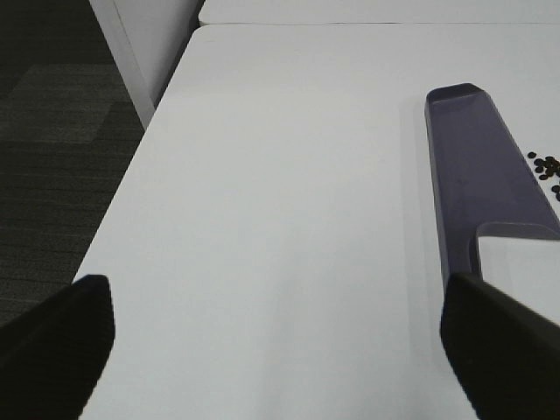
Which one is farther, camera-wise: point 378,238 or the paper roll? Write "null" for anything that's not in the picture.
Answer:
null
Am I right that the floor is closer to the camera than point 364,17, or not? (Y/N)
Write "null" for anything that's not in the picture.
Answer:
N.
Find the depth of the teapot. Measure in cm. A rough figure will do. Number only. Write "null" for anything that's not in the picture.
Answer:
null
